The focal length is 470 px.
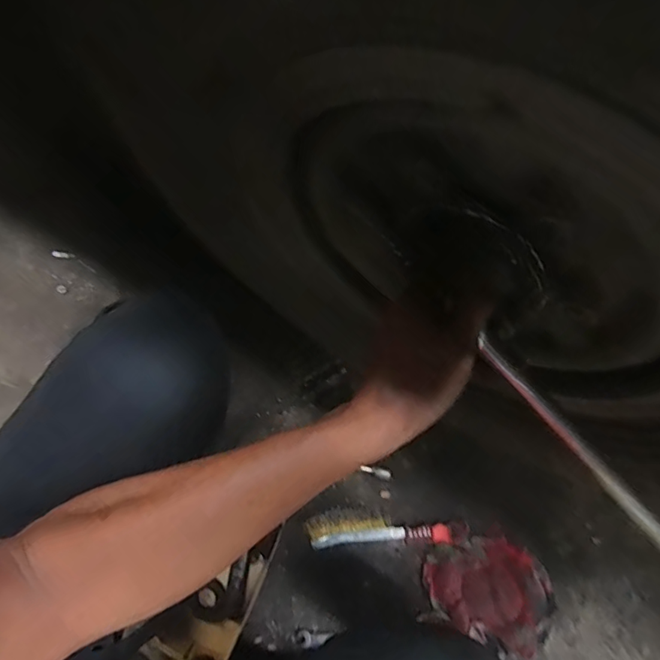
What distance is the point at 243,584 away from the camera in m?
0.67

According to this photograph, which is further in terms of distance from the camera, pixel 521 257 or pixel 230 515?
pixel 521 257

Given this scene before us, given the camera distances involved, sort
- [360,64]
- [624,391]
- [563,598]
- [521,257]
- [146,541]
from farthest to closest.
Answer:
[563,598]
[624,391]
[521,257]
[146,541]
[360,64]

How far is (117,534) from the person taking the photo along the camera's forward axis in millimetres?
271

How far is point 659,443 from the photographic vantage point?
38.7 centimetres

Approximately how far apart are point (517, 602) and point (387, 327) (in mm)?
575

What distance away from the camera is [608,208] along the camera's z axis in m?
0.27

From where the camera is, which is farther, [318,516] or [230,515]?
[318,516]

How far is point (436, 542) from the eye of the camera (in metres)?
0.70

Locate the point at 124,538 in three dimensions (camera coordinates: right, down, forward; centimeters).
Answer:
(-11.8, 12.0, 27.1)

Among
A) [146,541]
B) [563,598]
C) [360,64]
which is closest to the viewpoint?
[360,64]

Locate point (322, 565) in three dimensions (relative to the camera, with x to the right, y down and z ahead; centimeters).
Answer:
(-1.1, 34.8, 69.8)

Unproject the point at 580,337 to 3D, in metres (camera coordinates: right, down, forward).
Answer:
(0.224, 0.007, 0.422)

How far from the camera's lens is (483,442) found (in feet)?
2.33

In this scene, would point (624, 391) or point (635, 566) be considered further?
point (635, 566)

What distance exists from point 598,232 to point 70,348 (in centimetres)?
36.4

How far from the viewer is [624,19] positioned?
0.16 metres

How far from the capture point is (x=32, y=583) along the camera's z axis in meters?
0.25

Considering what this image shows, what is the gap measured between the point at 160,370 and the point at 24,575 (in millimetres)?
131

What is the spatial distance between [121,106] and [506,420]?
0.92 meters

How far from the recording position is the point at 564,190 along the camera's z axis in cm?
28.7

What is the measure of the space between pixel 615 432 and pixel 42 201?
100.1 centimetres

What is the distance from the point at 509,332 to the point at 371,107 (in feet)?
0.86
